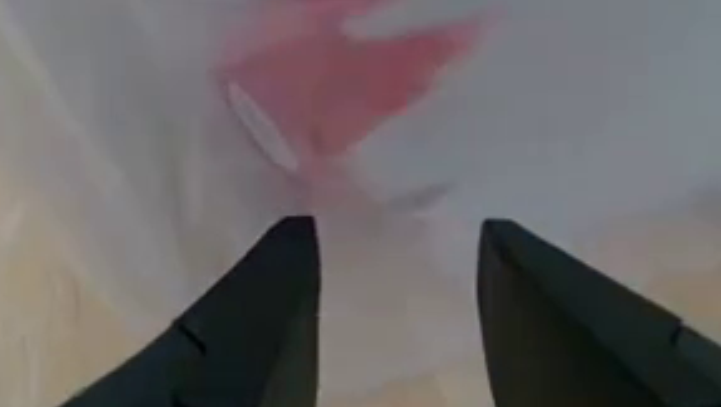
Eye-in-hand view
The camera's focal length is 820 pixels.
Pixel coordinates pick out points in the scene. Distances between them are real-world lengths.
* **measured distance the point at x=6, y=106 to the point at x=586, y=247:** 17.4cm.
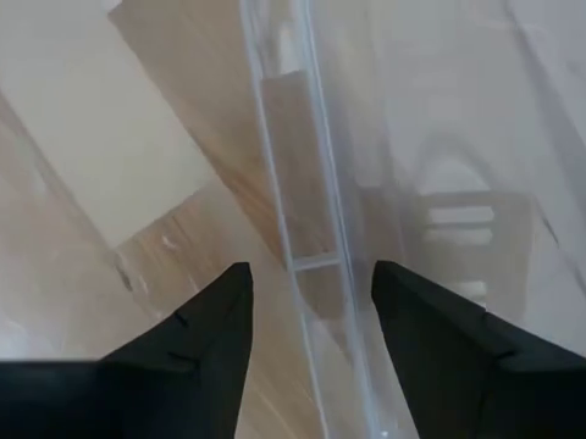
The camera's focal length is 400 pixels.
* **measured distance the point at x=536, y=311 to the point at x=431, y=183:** 4.3cm.
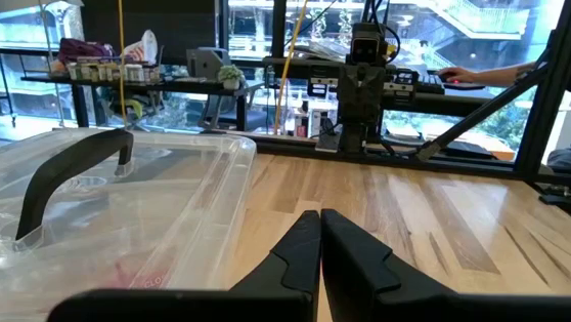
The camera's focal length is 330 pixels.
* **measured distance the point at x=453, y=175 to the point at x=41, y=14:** 494.8cm.
